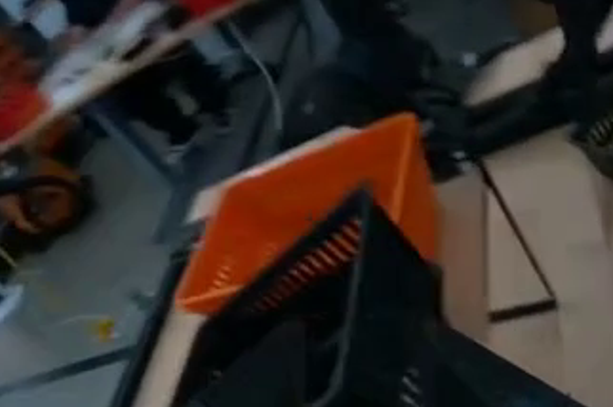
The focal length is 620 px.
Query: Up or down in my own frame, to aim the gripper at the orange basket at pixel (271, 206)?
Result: down
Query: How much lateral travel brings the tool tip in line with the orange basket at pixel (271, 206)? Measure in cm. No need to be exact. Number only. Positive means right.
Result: -4
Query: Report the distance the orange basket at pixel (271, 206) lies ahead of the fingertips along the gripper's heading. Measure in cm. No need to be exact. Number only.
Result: 33
